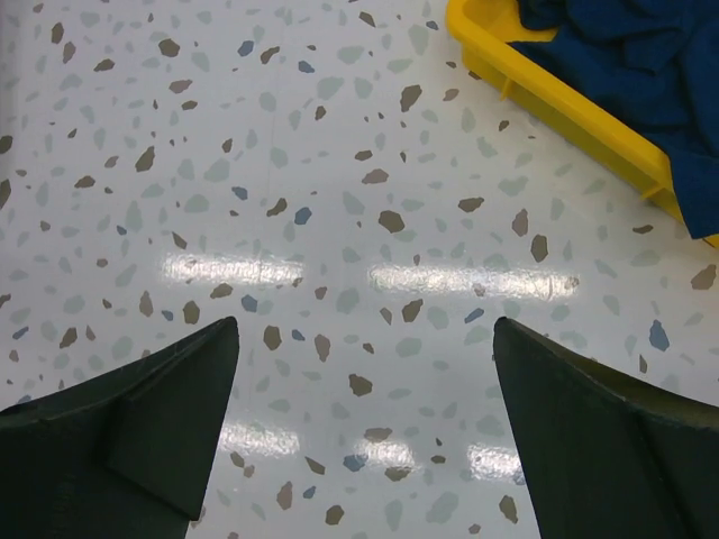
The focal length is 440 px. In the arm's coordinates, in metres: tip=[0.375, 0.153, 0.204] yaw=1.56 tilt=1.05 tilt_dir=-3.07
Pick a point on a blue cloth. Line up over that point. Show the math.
Blue cloth: at (640, 56)
Where the gripper would land: (400, 341)
Error right in the image ≈ 0.168 m
Error up in the image ≈ 0.190 m
Image right, in the arm's axes = (cos(yaw), sin(yaw)) = (cos(1.56), sin(1.56)) = (0.011, 1.000)
Image up, in the arm's axes = (-sin(yaw), cos(yaw)) = (-1.000, 0.011)
Move = error right * image right + error up * image up = 0.168 * (0.011, 1.000) + 0.190 * (-1.000, 0.011) = (-0.188, 0.170) m
Target = tip + move = (0.375, 0.153) + (-0.188, 0.170) = (0.187, 0.323) m
Distance to move = sqrt((-0.188)^2 + 0.170^2) = 0.253 m
Already lined up (within 0.02 m)? 0.253 >= 0.02, so no
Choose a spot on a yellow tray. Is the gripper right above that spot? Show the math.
Yellow tray: at (500, 64)
Where the gripper would land: (400, 341)
Error right in the image ≈ 0.072 m
Error up in the image ≈ 0.179 m
Image right, in the arm's axes = (cos(yaw), sin(yaw)) = (cos(1.56), sin(1.56)) = (0.011, 1.000)
Image up, in the arm's axes = (-sin(yaw), cos(yaw)) = (-1.000, 0.011)
Move = error right * image right + error up * image up = 0.072 * (0.011, 1.000) + 0.179 * (-1.000, 0.011) = (-0.178, 0.074) m
Target = tip + move = (0.375, 0.153) + (-0.178, 0.074) = (0.197, 0.227) m
Distance to move = sqrt((-0.178)^2 + 0.074^2) = 0.193 m
Lined up (within 0.02 m)? 0.193 >= 0.02, so no
